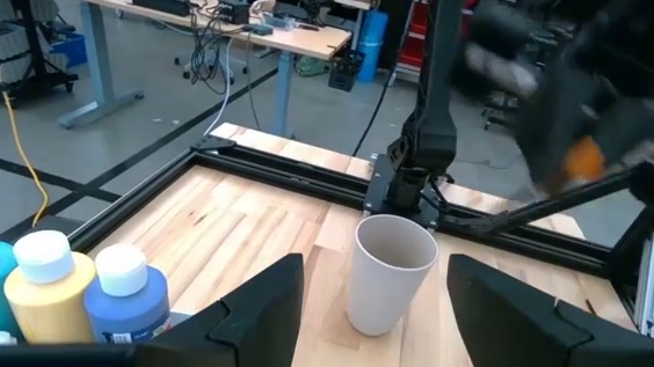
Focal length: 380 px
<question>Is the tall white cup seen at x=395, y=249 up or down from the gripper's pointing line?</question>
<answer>Shift down.</answer>
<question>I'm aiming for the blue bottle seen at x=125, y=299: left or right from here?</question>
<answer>Left for the blue bottle seen at x=125, y=299.</answer>
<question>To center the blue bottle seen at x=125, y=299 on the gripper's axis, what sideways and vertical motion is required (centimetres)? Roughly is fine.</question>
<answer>The in-plane displacement from the gripper axis to the blue bottle seen at x=125, y=299 amounts to 15 centimetres to the left and 8 centimetres down.</answer>
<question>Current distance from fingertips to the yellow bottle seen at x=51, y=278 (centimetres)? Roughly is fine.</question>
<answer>23 centimetres in a straight line.</answer>
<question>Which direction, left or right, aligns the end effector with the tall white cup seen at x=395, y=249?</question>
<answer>Hmm, right.</answer>
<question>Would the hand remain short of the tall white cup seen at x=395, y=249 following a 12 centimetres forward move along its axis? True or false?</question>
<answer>true</answer>
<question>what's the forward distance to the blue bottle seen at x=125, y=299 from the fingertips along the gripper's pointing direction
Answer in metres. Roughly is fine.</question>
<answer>Looks like 0.11 metres.</answer>
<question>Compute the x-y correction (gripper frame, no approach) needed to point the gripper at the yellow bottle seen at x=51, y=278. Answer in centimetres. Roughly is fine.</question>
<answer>Shift 19 centimetres to the left and 7 centimetres down.</answer>
